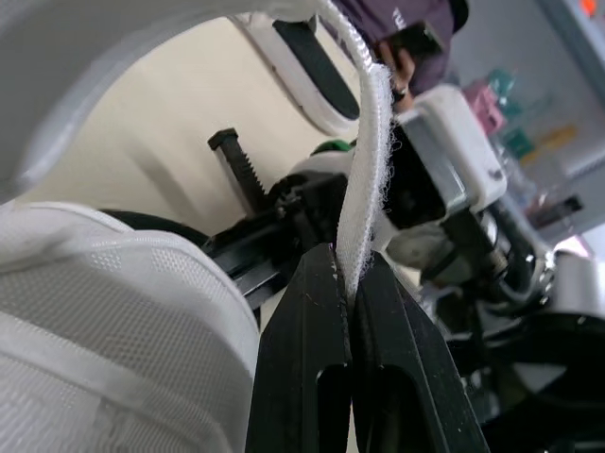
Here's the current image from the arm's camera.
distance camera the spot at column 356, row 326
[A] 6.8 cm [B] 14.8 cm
[A]
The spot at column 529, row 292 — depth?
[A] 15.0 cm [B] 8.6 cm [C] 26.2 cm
[C]
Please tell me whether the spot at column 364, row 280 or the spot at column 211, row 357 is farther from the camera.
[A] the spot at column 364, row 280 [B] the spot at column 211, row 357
[B]
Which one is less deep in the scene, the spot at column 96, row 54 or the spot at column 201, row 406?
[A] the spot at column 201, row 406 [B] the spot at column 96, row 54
[B]
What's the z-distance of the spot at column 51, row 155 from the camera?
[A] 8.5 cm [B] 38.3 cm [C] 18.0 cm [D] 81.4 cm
[A]
